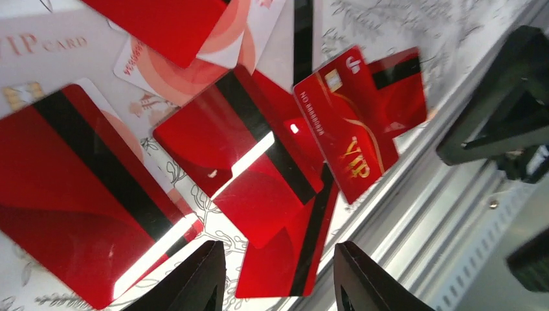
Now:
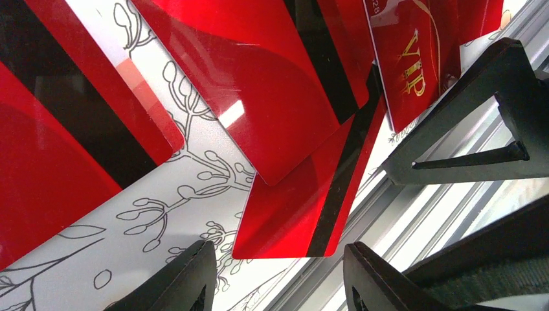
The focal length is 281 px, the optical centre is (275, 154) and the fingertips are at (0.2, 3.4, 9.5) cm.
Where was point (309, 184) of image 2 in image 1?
[285, 246]
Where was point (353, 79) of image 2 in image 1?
[309, 176]
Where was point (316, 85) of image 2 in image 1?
[283, 184]
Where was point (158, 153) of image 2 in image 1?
[189, 235]
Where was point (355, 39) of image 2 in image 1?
[308, 153]
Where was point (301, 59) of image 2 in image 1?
[272, 171]
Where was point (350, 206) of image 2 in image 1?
[320, 258]
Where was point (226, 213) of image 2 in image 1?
[230, 268]
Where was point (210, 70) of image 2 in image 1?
[217, 187]
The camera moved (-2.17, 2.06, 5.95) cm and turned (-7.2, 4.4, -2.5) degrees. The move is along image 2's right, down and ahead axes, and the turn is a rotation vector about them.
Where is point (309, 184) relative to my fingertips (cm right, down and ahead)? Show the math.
In image 1: (285, 246)
Lens distortion: small
Without the rotation = (285, 246) rotated by (7.2, -4.4, 2.5) degrees = (260, 208)
Disparity in x = 260 − 309 = -49 px
Pixels from centre = 260 − 275 = -15 px
Depth = (focal length × move right − pixels from centre × move ahead) / disparity = (281 × (-2.17) − (-15) × 5.95) / (-49) = (-609.77 − (-89.25)) / (-49) = -520.52 / (-49) = 10.6 cm
Right of the camera = (x − centre x) × depth / focal length = (309 − 275) × 10.6 / 281 = 1.3 cm
Down from the camera = (y − centre y) × depth / focal length = (184 − 154) × 10.6 / 281 = 1.1 cm
From the fingertips = (right, down, depth) − fingertips = (1.3, 1.1, 10.6) − (0.2, 3.4, 9.5) = (1.1, -2.3, 1.1) cm
Between the fingers? no
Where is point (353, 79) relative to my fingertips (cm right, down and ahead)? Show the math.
In image 1: (309, 176)
Lens distortion: small
Without the rotation = (309, 176) rotated by (7.2, -4.4, 2.5) degrees = (287, 142)
Disparity in x = 287 − 353 = -66 px
Pixels from centre = 287 − 275 = 12 px
Depth = (focal length × move right − pixels from centre × move ahead) / disparity = (281 × (-2.17) − 12 × 5.95) / (-66) = (-609.77 − 71.4) / (-66) = -681.17 / (-66) = 10.3 cm
Right of the camera = (x − centre x) × depth / focal length = (353 − 275) × 10.3 / 281 = 2.9 cm
Down from the camera = (y − centre y) × depth / focal length = (79 − 154) × 10.3 / 281 = -2.7 cm
From the fingertips = (right, down, depth) − fingertips = (2.9, -2.7, 10.3) − (0.2, 3.4, 9.5) = (2.7, -6.1, 0.8) cm
Between the fingers? no
